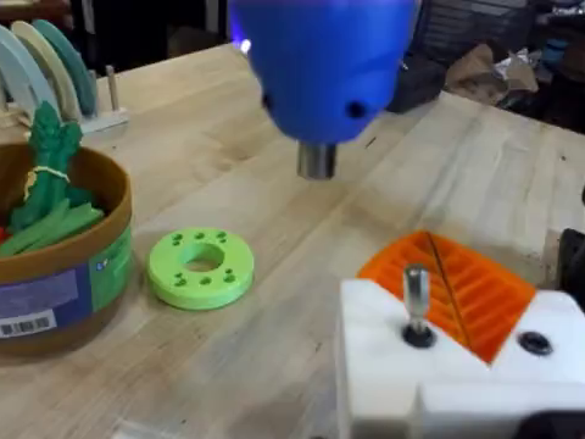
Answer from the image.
**width of the lime-green disc at (201, 261)? No need to be exact.**
84 millimeters.

